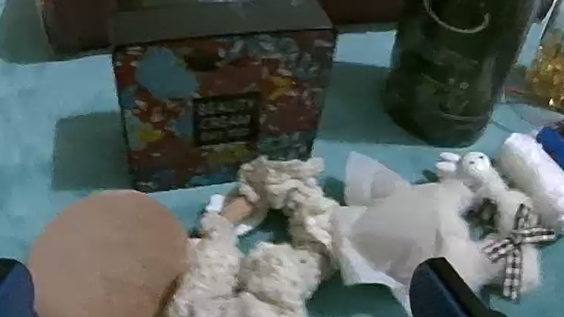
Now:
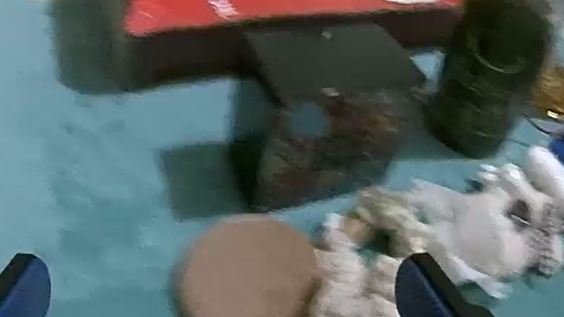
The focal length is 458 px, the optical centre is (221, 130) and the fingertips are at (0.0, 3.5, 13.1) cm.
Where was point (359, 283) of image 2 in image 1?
[227, 279]
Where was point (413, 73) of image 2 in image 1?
[322, 24]
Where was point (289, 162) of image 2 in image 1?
[161, 129]
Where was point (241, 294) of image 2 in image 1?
[80, 278]
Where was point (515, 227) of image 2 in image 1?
[473, 233]
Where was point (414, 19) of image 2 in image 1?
out of view
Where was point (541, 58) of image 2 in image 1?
[523, 21]
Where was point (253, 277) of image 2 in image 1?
[100, 259]
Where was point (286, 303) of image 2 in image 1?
[129, 295]
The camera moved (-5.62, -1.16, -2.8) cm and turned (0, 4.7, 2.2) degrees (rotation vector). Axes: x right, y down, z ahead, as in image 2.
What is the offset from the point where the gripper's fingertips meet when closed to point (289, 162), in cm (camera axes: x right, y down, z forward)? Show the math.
Same point in image 1: (161, 129)
Lens distortion: small
With the camera's turn undone = (161, 129) rotated by (0, -4.7, -2.2) degrees = (122, 132)
Parallax in x = 122 - 289 = -167 px
Pixels from centre = 122 - 221 = -99 px
Depth = (focal length · move right - pixels from centre · move ahead) / parallax = (458 · (-5.62) - (-99) · (-2.8)) / (-167) = (-2573.96 - 277.2) / (-167) = -2851.16 / (-167) = 17.1 cm
Right of the camera = (x - centre x) · depth / focal length = (289 - 221) · 17.1 / 458 = 2.5 cm
Down from the camera = (y - centre y) · depth / focal length = (162 - 130) · 17.1 / 458 = 1.2 cm
From the fingertips = (right, down, depth) - fingertips = (2.5, 1.2, 17.1) - (0.0, 3.5, 13.1) = (2.5, -2.3, 4.0) cm
If I closed now, would that point be between the fingertips? no
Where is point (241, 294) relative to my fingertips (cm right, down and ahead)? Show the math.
Same point in image 1: (80, 278)
Lens distortion: significant, but it mostly cancels in the depth
With the camera's turn undone = (80, 278) rotated by (0, -4.7, -2.2) degrees = (44, 288)
Parallax in x = 44 - 241 = -197 px
Pixels from centre = 44 - 221 = -177 px
Depth = (focal length · move right - pixels from centre · move ahead) / parallax = (458 · (-5.62) - (-177) · (-2.8)) / (-197) = (-2573.96 - 495.6) / (-197) = -3069.56 / (-197) = 15.6 cm
Right of the camera ≈ 0.7 cm
Down from the camera ≈ 5.8 cm
From the fingertips = (right, down, depth) - fingertips = (0.7, 5.8, 15.6) - (0.0, 3.5, 13.1) = (0.7, 2.3, 2.5) cm
If I closed now, would that point be between the fingertips? no
